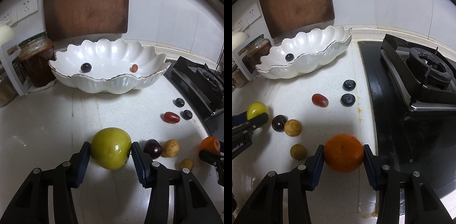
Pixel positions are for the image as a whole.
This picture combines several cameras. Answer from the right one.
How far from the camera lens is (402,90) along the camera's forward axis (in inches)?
6.18

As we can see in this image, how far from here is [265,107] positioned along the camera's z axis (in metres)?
0.150

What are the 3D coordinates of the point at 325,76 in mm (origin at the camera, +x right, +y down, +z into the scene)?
(-38, -77, 217)

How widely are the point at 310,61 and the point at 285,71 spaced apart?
0.053 metres

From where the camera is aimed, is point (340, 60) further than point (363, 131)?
Yes

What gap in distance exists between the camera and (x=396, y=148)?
11.7 centimetres

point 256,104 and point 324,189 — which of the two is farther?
point 256,104

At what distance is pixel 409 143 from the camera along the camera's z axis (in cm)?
11.8

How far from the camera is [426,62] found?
157 millimetres

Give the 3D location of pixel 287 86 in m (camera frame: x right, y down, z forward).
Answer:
(-0.132, -0.063, 0.221)

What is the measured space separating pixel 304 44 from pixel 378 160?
41.1 centimetres

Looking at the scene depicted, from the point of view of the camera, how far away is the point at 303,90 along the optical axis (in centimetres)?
20.2

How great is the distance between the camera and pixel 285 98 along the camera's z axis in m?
0.198

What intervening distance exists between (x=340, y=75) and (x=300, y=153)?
16.5 centimetres

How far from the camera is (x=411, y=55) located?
0.163 m

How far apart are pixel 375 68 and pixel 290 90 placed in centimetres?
18.9

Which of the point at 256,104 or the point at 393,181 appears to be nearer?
the point at 393,181
